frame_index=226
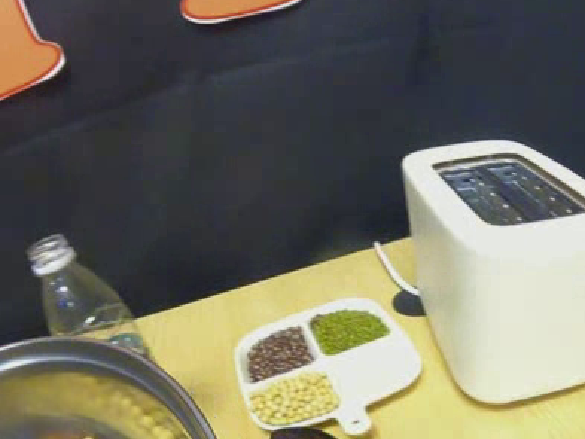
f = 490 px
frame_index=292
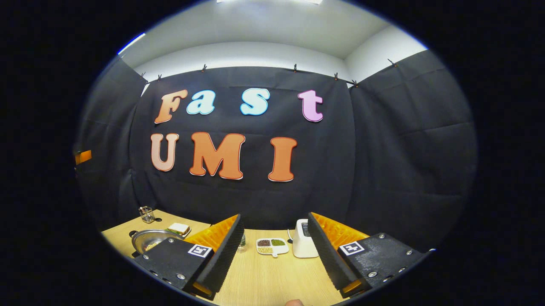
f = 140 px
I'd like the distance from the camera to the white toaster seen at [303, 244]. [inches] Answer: 16.2 in.
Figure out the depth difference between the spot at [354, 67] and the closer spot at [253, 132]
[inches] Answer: 8.2 in.
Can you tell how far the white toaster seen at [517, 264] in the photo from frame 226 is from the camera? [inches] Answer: 10.0 in.
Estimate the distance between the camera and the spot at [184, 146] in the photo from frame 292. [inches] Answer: 31.1 in.
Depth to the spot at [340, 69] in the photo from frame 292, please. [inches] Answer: 44.7 in.
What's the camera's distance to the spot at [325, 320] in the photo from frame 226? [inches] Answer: 17.5 in.
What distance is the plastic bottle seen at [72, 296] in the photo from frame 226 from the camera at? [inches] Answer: 11.4 in.
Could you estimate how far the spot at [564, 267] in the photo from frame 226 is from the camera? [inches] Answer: 9.9 in.
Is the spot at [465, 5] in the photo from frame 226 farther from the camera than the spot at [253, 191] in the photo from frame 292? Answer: No.
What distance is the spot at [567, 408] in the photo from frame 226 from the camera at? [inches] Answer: 11.1 in.
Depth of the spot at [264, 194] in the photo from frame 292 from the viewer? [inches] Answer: 32.3 in.
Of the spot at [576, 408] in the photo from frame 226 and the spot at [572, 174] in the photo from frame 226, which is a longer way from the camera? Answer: The spot at [572, 174] in the photo from frame 226.
